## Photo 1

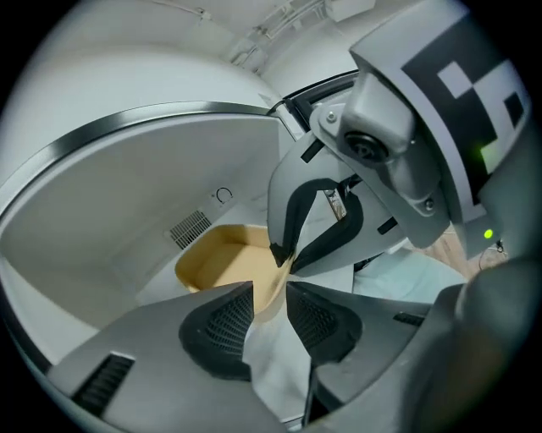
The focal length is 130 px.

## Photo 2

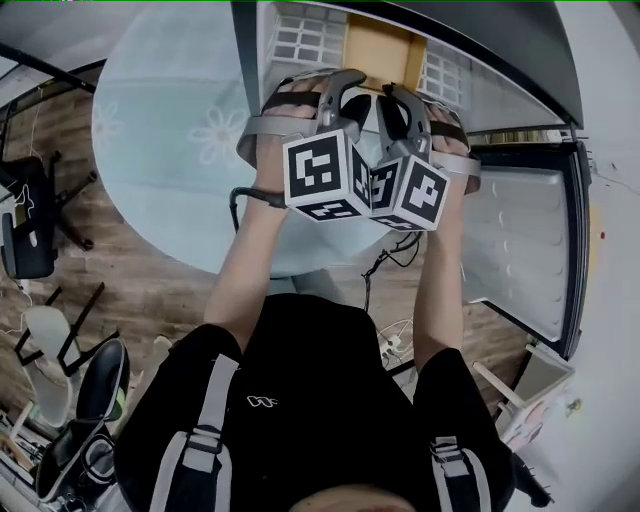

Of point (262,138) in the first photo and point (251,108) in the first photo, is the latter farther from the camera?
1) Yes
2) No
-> 2) No
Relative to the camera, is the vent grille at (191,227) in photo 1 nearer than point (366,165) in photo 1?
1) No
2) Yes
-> 1) No
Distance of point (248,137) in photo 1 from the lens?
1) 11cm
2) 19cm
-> 2) 19cm
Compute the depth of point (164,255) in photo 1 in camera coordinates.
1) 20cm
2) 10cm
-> 1) 20cm
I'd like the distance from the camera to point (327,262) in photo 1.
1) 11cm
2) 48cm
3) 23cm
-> 1) 11cm
